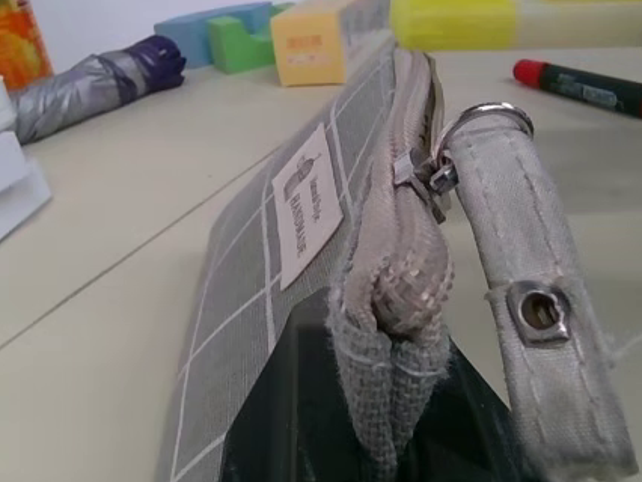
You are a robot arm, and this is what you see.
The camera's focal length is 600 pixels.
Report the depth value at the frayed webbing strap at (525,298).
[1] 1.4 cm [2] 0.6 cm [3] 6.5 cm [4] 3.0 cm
[3]

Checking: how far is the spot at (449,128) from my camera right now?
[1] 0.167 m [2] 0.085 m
[2]

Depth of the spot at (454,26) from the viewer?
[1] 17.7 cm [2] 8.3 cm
[1]

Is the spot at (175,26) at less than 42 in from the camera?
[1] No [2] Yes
[2]

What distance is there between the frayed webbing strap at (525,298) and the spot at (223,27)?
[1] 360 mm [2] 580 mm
[2]

